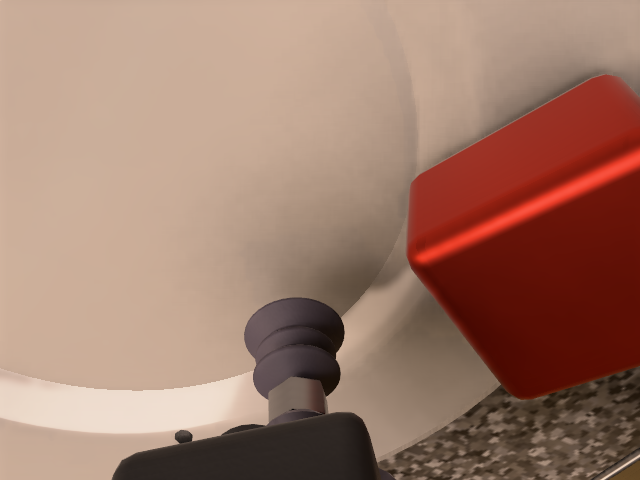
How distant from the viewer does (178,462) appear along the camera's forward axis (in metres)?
0.063

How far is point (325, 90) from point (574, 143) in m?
0.055

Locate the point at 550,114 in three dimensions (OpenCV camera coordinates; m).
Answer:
(0.046, -0.025, 0.107)

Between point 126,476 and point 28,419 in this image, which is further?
point 28,419

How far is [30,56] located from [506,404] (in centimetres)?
19.0

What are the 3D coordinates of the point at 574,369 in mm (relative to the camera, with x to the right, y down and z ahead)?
(53, 27, 111)

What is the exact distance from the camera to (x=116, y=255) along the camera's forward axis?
146mm

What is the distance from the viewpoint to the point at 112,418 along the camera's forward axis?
0.176m

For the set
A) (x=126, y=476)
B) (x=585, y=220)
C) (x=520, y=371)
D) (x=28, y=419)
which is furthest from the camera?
(x=28, y=419)

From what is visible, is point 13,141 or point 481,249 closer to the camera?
point 481,249

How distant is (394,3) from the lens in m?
0.112

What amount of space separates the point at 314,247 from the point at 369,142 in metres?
0.034

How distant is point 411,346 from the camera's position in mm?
160

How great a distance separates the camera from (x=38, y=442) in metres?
0.173

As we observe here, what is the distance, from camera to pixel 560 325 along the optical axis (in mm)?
105

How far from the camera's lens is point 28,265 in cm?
14.6

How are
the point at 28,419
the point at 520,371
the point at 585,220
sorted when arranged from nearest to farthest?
the point at 585,220
the point at 520,371
the point at 28,419

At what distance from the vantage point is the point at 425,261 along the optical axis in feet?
0.335

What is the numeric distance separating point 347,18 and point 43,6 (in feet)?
0.205

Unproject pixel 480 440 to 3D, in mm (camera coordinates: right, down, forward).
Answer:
(65, 81, 217)

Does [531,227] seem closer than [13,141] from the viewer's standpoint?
Yes

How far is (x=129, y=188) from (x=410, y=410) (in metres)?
0.111

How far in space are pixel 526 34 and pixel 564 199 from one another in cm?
3.9
